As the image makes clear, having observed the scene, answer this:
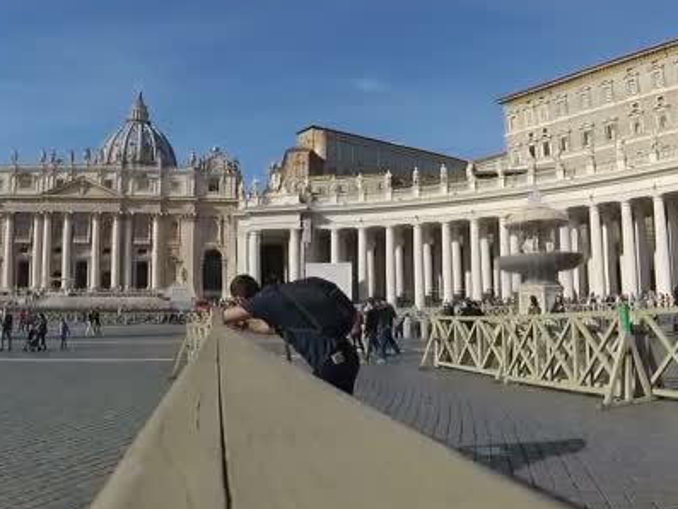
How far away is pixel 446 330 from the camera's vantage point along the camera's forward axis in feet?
49.8

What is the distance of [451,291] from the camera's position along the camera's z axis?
48791mm

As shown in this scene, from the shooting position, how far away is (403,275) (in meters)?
58.9

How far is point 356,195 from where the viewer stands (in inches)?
2099

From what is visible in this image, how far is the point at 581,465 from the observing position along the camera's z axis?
5.46 metres

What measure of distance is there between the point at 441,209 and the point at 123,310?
100 ft

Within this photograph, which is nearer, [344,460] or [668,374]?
[344,460]

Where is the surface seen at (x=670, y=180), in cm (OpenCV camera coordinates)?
(1982, -444, 3745)

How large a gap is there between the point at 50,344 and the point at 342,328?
28614 mm

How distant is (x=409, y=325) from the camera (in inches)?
1372

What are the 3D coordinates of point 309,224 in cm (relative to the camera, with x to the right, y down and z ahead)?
(-229, -241, 5155)

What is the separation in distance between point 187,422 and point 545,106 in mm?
65934

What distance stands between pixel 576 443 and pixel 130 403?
21.8 feet

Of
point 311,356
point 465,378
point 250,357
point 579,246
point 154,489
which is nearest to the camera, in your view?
point 154,489

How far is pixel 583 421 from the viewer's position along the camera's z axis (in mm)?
7634

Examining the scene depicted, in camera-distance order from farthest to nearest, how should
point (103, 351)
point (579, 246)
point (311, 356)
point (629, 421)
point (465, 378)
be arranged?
point (579, 246) > point (103, 351) > point (465, 378) > point (629, 421) > point (311, 356)

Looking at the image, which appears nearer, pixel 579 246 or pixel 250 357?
pixel 250 357

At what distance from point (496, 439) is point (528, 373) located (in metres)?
5.71

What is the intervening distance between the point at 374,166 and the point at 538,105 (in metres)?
20.4

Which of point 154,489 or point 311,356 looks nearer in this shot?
point 154,489

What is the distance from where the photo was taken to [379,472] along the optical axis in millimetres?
778

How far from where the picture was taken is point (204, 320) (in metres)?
14.4

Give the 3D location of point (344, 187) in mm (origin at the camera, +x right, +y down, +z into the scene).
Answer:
(528, -6387, 60492)
